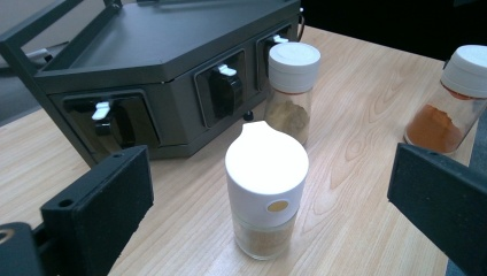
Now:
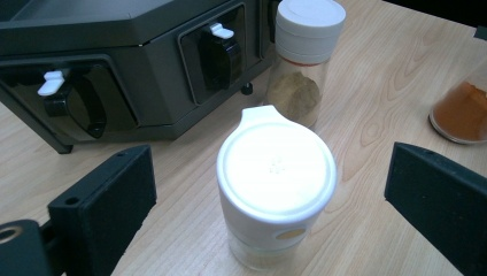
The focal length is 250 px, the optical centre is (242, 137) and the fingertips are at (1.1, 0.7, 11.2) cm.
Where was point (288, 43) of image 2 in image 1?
[278, 78]
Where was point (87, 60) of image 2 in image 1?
[127, 93]
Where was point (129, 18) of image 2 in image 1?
[160, 63]
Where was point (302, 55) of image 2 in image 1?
[289, 87]
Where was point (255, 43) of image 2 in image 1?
[254, 78]
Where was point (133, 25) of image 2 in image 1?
[163, 68]
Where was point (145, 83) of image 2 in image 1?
[168, 110]
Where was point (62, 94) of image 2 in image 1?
[108, 119]
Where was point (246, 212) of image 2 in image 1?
[243, 187]
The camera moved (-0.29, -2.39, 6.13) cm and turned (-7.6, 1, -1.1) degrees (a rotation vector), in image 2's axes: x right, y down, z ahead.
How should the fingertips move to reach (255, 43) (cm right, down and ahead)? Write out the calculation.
Same point in image 1: (254, 78)
Lens distortion: small
With the camera's turn undone = (254, 78) rotated by (7.6, -1, 1.1) degrees = (252, 42)
Parallax in x = 252 - 255 = -3 px, too small to triangulate
Depth: about 30.0 cm
Right of the camera = (x - centre x) * depth / focal length = (255 - 242) * 30.0 / 250 = 1.6 cm
Down from the camera = (y - centre y) * depth / focal length = (43 - 137) * 30.0 / 250 = -11.3 cm
From the fingertips = (right, down, depth) - fingertips = (1.6, -11.3, 30.0) - (1.1, 0.7, 11.2) = (0.5, -12.0, 18.8) cm
Would closing now pinch that exact spot? no
